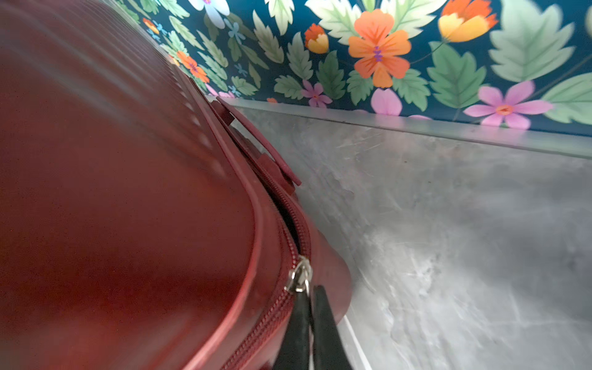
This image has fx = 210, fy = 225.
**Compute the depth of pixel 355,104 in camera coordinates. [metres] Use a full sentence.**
Along the camera's viewing axis, pixel 355,104 is 0.318 metres out.

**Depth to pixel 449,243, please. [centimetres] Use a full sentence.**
Pixel 449,243 is at a depth of 18.6 centimetres.

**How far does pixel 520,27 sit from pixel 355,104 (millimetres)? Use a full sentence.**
Between pixel 355,104 and pixel 520,27, the distance is 185 millimetres.

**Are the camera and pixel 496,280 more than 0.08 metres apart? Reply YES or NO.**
YES

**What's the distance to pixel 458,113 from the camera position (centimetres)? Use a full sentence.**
The range from the camera to pixel 458,113 is 23.8 centimetres.

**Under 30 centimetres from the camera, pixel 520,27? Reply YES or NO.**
YES

